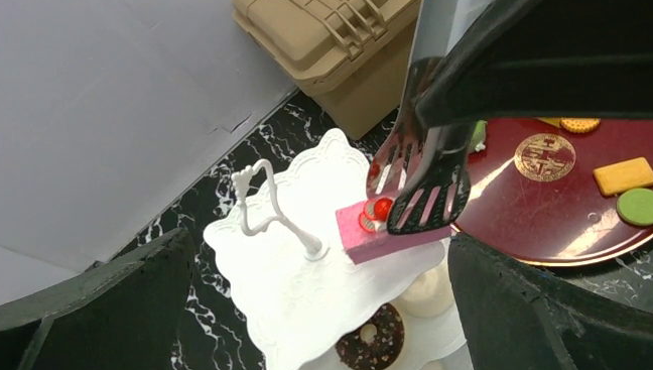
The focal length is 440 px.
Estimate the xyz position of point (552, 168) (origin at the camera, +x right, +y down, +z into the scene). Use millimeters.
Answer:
(284, -20, 543)

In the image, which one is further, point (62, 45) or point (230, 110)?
point (230, 110)

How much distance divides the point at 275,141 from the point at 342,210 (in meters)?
0.503

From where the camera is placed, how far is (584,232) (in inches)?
19.47

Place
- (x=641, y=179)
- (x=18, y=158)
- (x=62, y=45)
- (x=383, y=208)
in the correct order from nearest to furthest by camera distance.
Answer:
(x=383, y=208) < (x=641, y=179) < (x=62, y=45) < (x=18, y=158)

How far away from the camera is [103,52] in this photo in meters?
0.618

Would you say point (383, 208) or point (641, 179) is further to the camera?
point (641, 179)

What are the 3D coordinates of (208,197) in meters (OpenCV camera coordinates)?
(-0.207, 0.021, 0.765)

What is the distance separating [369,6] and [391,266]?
0.342m

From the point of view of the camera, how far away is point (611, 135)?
20.96 inches

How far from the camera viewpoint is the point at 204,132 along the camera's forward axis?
779mm

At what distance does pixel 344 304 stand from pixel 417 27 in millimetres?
195

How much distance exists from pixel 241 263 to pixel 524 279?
0.895 feet

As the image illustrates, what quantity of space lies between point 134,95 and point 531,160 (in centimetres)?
58.5

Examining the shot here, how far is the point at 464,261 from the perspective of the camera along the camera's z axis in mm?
132

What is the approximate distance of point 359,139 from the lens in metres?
0.687

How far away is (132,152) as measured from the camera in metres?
0.725

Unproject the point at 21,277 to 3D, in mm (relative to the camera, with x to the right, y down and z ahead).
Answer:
(-521, 159, 737)

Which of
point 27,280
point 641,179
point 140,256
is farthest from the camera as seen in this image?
point 27,280

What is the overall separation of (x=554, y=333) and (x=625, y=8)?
9.2 cm

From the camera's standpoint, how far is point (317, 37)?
516 millimetres

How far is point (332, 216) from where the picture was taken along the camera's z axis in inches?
13.28

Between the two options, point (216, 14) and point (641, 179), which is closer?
point (641, 179)
